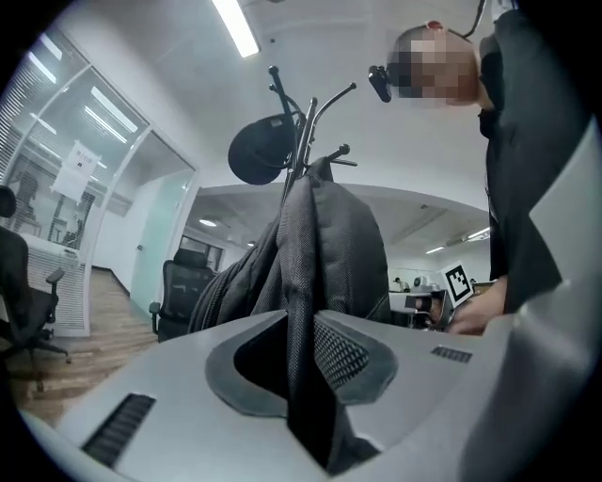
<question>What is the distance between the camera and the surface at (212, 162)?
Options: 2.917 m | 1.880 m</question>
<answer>1.880 m</answer>
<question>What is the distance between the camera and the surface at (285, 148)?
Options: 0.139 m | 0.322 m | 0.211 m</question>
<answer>0.322 m</answer>
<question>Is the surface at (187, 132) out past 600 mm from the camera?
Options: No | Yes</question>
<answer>Yes</answer>
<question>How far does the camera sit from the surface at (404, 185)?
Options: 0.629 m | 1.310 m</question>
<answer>1.310 m</answer>
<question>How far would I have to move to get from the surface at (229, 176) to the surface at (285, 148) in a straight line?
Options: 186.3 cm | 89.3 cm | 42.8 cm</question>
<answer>186.3 cm</answer>
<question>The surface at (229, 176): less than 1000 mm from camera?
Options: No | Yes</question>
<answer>No</answer>
